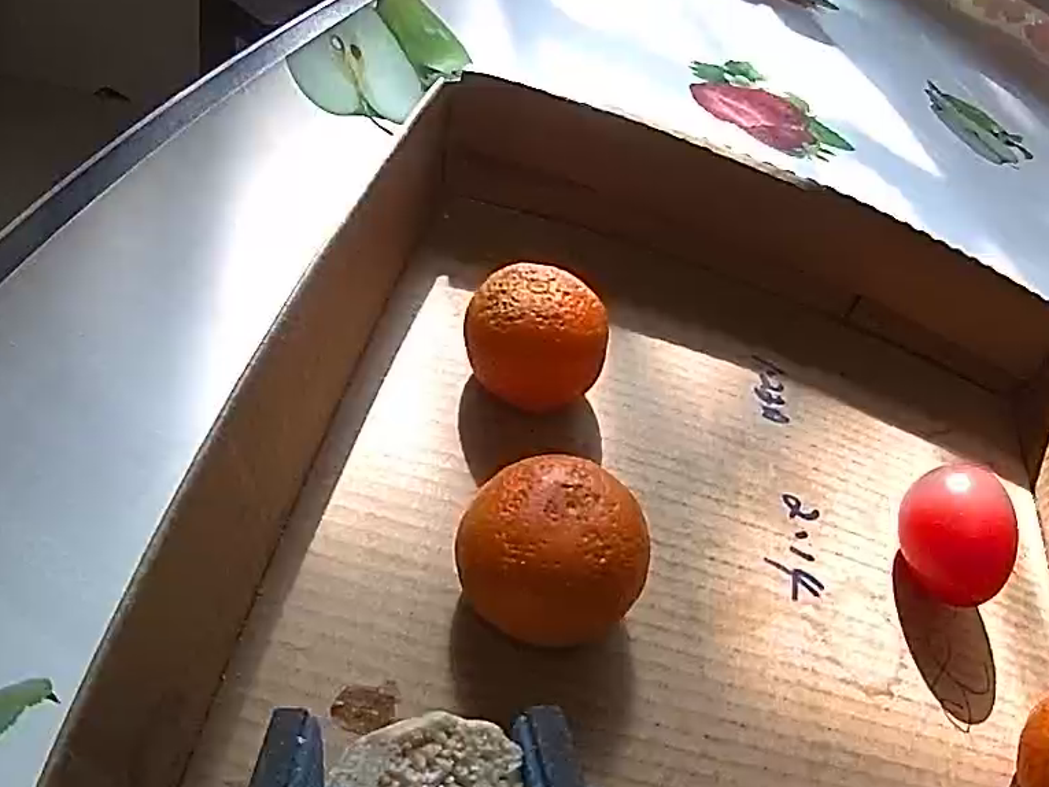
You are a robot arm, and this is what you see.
Query: In the photo, does the small orange at (556, 543) lie right or left of the cherry tomato at (952, 524)?
a: right b: left
Result: b
Query: Is the small orange at (556, 543) less wide than 20 mm?
a: Yes b: No
Result: b
